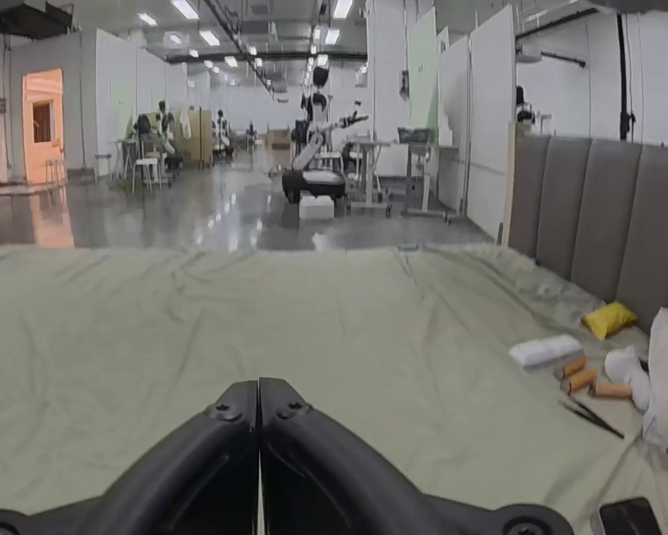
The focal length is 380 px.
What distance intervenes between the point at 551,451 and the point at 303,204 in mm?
3284

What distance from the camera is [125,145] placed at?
572.7 cm

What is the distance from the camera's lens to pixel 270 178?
573.2 cm

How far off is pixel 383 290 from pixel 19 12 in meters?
7.265

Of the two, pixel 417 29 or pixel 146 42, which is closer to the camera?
pixel 417 29

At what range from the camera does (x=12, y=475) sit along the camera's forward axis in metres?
0.264

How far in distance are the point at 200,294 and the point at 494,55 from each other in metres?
2.862

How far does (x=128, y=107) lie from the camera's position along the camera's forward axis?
601.1 cm

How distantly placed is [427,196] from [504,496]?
3754mm

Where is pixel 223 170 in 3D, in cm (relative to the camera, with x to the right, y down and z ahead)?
(-194.8, -173.0, 634.2)

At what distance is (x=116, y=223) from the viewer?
330.7 centimetres

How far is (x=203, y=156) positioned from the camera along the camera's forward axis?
630.7 centimetres

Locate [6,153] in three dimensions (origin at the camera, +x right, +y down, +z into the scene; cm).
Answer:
(-626.2, -206.8, 512.7)

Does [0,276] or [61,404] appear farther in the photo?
[0,276]

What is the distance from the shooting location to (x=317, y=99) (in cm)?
377.5

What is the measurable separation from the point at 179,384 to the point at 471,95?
11.336 ft

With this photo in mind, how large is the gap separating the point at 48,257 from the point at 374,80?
18.204 ft

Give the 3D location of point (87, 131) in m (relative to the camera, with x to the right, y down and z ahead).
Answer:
(-4.401, -2.395, 5.450)

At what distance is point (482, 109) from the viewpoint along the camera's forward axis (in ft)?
9.526

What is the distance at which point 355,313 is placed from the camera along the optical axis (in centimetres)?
73.2

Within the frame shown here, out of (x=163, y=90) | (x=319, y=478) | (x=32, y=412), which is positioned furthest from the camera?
(x=163, y=90)

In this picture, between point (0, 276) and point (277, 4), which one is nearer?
point (0, 276)

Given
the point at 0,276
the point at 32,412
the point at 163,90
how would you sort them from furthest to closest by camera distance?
the point at 163,90, the point at 0,276, the point at 32,412
